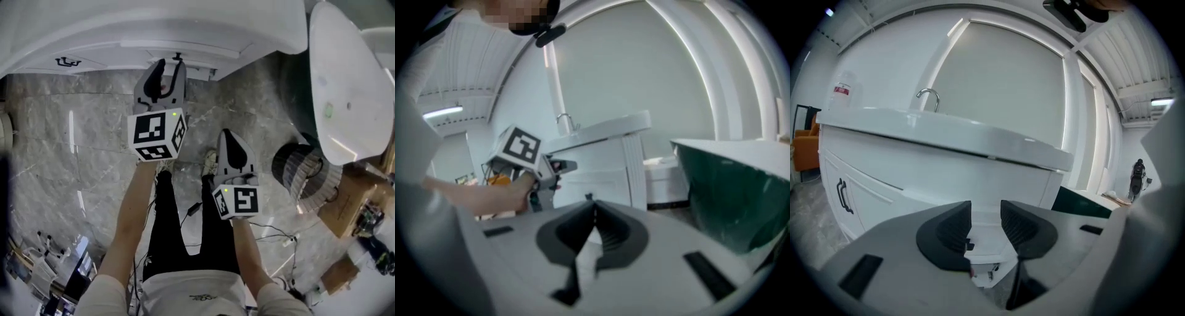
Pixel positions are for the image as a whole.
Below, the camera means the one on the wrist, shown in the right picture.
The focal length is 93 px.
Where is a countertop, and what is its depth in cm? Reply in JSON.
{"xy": [975, 139], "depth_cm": 13.4}
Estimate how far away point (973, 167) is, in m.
0.15
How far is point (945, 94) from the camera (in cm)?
68.6
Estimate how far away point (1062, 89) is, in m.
0.88
